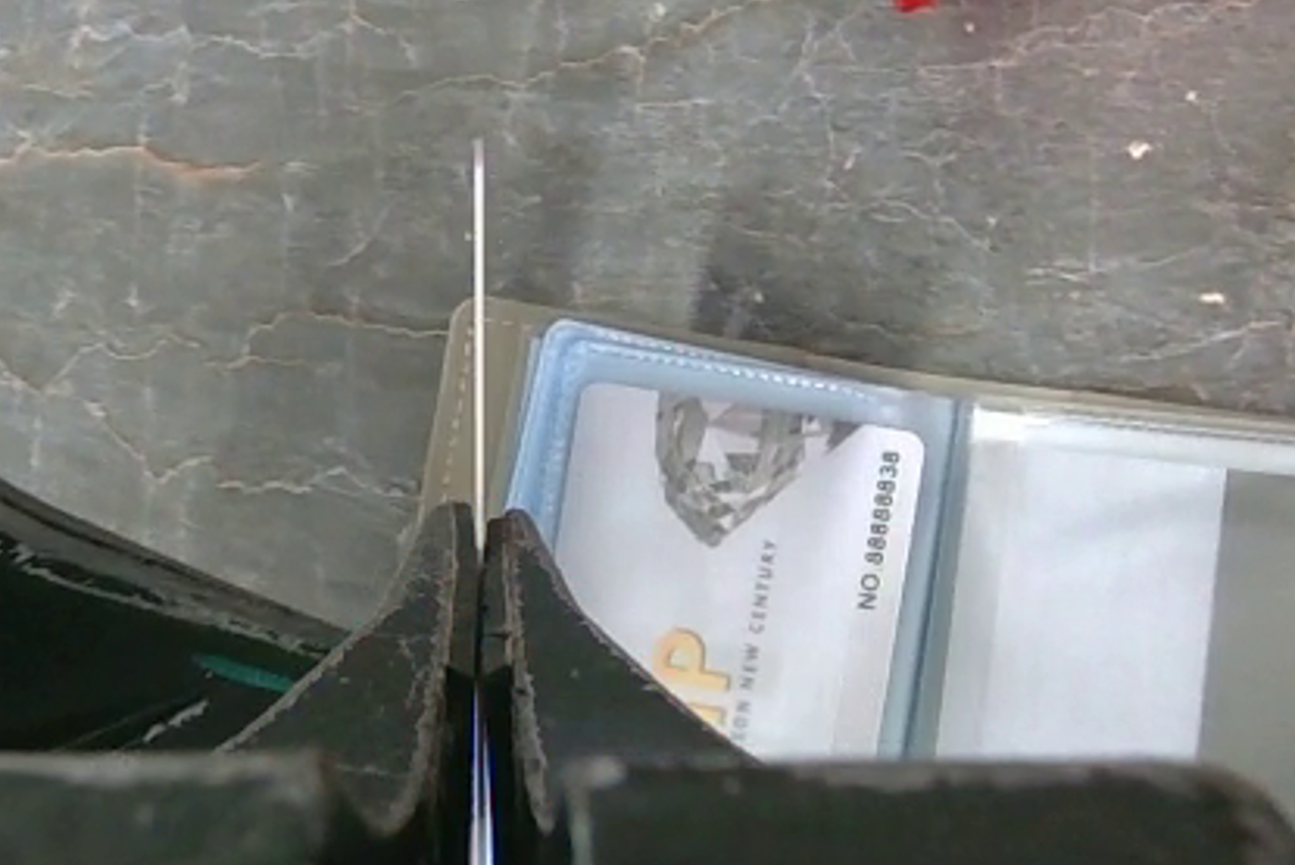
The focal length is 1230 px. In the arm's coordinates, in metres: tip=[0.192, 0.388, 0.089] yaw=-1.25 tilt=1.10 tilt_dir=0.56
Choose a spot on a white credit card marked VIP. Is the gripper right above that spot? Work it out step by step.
White credit card marked VIP: pixel (734, 535)
Where the gripper would land: (618, 552)
Gap right in the image ≈ 0.018 m
Gap up in the image ≈ 0.003 m
Image right, in the arm's axes = (cos(yaw), sin(yaw)) = (cos(-1.25), sin(-1.25)) = (0.315, -0.949)
Image up, in the arm's axes = (-sin(yaw), cos(yaw)) = (0.949, 0.315)
Move = gap right × image right + gap up × image up = 0.018 × (0.315, -0.949) + 0.003 × (0.949, 0.315) = (0.009, -0.016) m
Goal = tip + move = (0.192, 0.388) + (0.009, -0.016) = (0.201, 0.372) m
Length of the move = √(0.009² + (-0.016)²) = 0.018 m
Lined up (within 0.02 m)? 0.018 < 0.02, so yes
